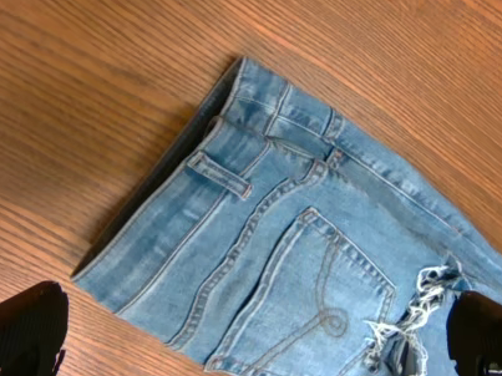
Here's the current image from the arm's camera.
<question>sideways offset the back pocket at <315, 291> vs gripper
a) left 1.8 inches
b) right 1.8 inches</question>
<answer>b) right 1.8 inches</answer>
<question>What advance is still needed to bring the fingertips level with the back pocket at <315, 291>?
a) 13.5 inches
b) 7.1 inches
c) 26.0 inches</question>
<answer>b) 7.1 inches</answer>
